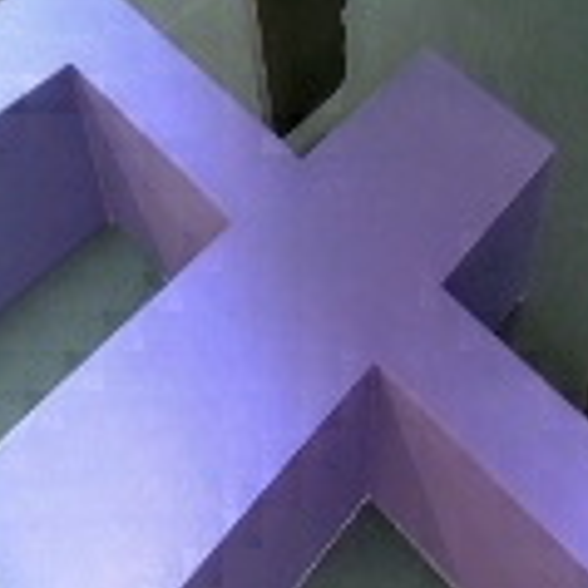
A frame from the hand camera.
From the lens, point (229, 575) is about 4.2in away.
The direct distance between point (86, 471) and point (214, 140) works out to 2.0in.
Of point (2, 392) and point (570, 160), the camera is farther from point (570, 160).
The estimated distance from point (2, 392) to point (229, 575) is 2.5in.
